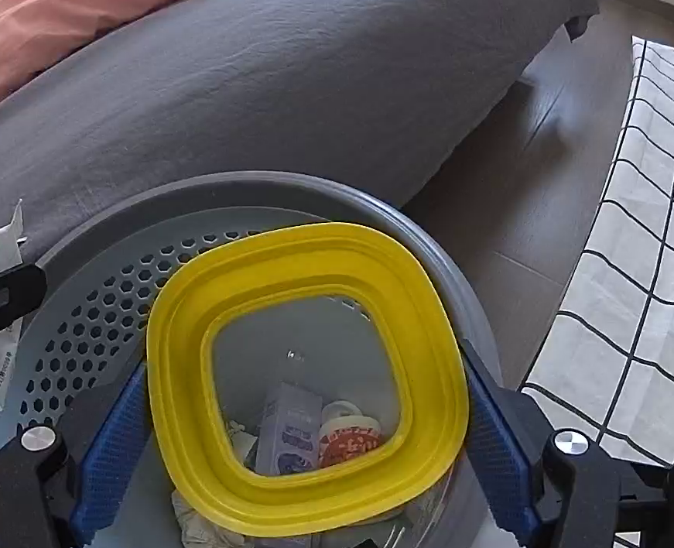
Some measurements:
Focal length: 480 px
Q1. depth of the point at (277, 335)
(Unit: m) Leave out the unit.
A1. 0.349

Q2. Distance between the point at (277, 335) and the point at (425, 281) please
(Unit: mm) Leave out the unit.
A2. 248

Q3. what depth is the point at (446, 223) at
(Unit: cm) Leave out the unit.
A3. 85.7

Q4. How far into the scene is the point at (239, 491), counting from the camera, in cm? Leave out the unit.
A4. 10.1

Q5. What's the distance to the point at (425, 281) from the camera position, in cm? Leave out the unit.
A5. 11.4

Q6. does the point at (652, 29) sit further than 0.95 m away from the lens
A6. yes

